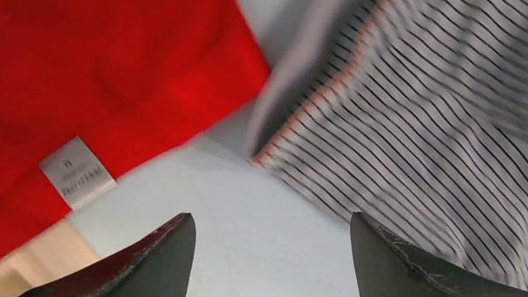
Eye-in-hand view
Q1. Starting at the middle of the photo, does the path to the small grey label at (76, 174) head away from or towards the left border?
A1. Towards

Q2. Would the red cloth at (105, 53) mostly fit inside a crop of the image's right half?
A2. No

Q3. Which way must the camera pan, right or left, for the small grey label at (76, 174) to arrive at the middle of the frame?
A3. Left

